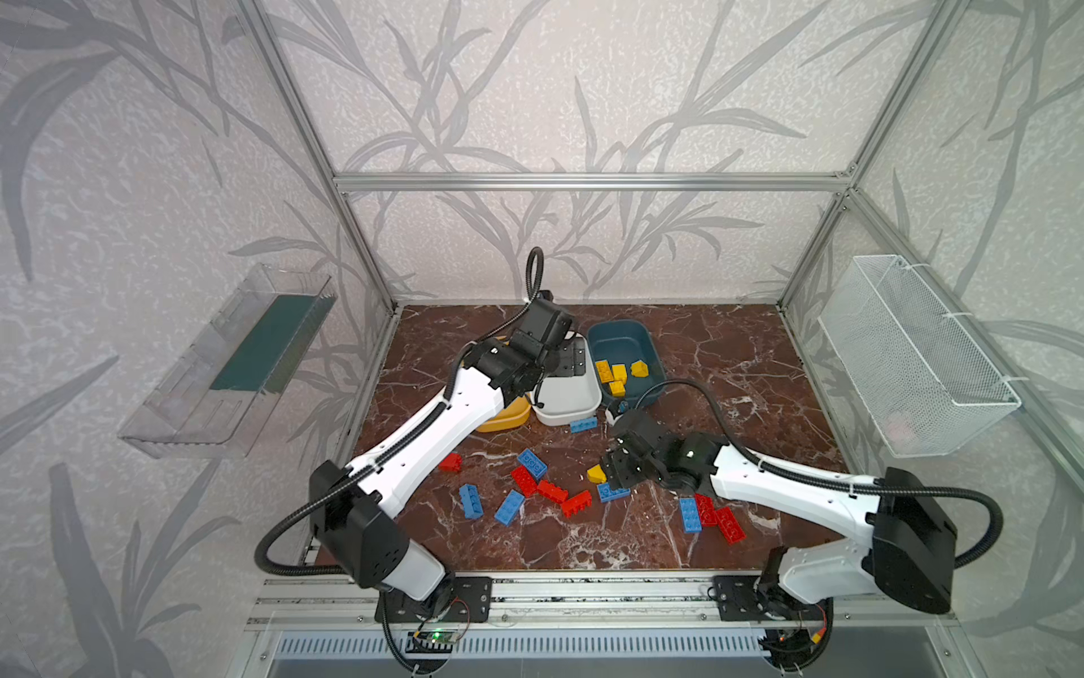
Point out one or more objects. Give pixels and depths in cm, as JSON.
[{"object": "blue brick right group", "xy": [690, 512], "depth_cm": 83.9}, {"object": "red brick", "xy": [576, 505], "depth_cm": 83.9}, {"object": "red brick", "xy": [731, 530], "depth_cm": 81.3}, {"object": "right base wiring", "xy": [799, 646], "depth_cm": 71.7}, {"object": "green circuit board", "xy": [440, 640], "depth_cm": 71.2}]
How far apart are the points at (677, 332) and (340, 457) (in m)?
0.914
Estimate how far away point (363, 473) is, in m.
0.430
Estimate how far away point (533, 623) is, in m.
0.734
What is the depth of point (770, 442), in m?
0.956
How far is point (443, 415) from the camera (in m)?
0.478
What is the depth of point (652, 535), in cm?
82.7
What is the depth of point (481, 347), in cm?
54.5
